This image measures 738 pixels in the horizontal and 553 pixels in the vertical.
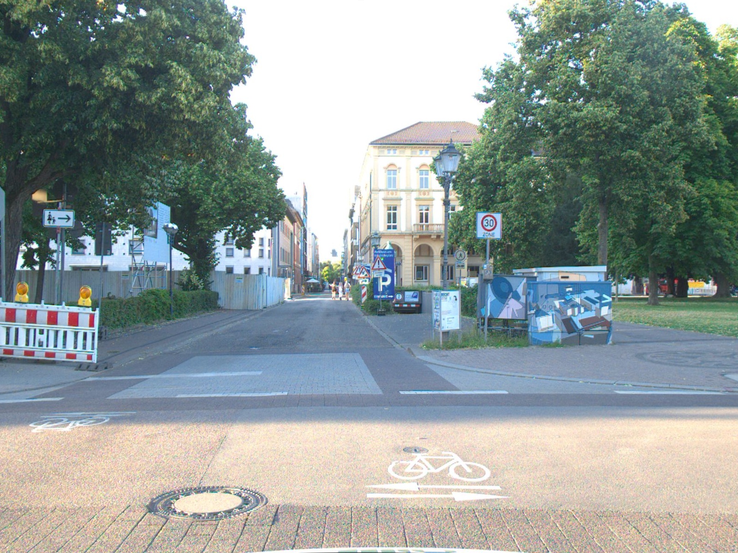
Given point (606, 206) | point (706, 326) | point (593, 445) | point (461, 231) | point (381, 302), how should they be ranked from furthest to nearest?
point (461, 231) > point (381, 302) > point (606, 206) > point (706, 326) > point (593, 445)

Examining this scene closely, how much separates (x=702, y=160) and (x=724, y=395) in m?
29.6

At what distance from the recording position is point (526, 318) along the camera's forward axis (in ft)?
59.2

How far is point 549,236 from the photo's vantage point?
5660 centimetres

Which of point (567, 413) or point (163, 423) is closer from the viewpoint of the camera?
point (163, 423)

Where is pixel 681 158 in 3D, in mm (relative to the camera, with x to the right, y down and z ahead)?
(14506, -5228, 34788)

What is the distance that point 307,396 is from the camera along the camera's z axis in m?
9.68

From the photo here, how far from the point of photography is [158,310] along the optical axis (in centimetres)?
2807

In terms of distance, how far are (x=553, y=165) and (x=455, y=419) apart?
26.3 meters

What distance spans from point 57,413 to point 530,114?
2453cm

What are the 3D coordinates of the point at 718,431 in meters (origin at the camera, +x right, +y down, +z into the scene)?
(3.42, 1.45, 7.36)

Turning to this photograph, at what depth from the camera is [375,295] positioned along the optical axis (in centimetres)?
3940

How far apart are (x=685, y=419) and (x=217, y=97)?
1094 centimetres

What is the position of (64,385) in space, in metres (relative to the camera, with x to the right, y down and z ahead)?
(-4.86, 1.65, 11.82)

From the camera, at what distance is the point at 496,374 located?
1227 centimetres

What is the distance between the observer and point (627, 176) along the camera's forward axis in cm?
2788

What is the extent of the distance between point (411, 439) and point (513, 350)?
30.7 feet

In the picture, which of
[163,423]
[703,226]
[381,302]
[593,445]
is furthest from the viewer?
[381,302]

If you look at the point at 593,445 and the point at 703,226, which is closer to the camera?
the point at 593,445

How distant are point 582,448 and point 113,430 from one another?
4481 millimetres

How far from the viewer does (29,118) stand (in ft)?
55.6

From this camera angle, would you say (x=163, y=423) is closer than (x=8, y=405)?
Yes

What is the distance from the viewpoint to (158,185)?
2467 cm
